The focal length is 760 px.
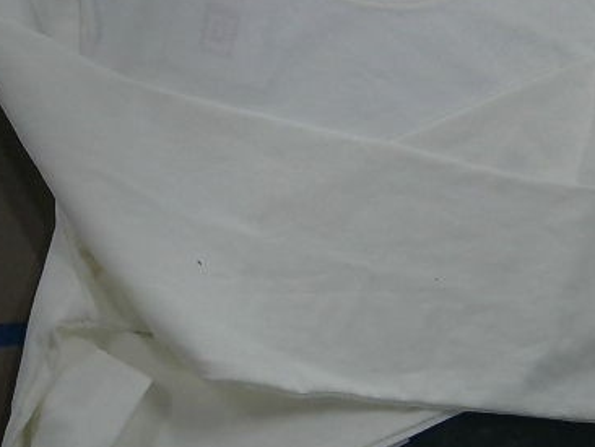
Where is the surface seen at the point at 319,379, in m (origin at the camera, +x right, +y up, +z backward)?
(0.010, -0.073, -0.354)

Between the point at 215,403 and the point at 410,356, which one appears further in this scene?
the point at 410,356

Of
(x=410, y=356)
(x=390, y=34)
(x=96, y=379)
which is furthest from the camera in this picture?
(x=390, y=34)

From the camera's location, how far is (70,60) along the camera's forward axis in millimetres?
368

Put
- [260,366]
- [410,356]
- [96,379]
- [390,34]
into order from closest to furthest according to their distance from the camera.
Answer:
[96,379] → [260,366] → [410,356] → [390,34]

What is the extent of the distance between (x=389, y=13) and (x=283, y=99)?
0.298 feet

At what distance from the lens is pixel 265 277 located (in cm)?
36.4

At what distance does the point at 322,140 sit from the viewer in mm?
403

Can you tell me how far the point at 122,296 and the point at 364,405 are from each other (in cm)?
12.5

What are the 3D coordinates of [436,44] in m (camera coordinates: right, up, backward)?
(0.078, 0.102, -0.452)

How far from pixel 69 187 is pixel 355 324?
15.2 cm

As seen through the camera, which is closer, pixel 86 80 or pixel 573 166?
pixel 86 80

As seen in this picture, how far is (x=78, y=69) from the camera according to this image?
36.8 cm

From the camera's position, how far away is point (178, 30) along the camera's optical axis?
395 millimetres

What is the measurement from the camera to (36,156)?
1.132ft

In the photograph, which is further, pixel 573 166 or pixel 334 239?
pixel 573 166

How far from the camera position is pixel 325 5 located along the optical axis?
0.433 meters

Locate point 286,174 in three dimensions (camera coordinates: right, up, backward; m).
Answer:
(-0.006, 0.025, -0.389)

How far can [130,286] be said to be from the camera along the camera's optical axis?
0.341m

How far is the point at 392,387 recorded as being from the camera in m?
0.366

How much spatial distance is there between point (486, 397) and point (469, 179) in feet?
0.387

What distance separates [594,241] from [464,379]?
0.116m

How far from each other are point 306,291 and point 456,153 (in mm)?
125
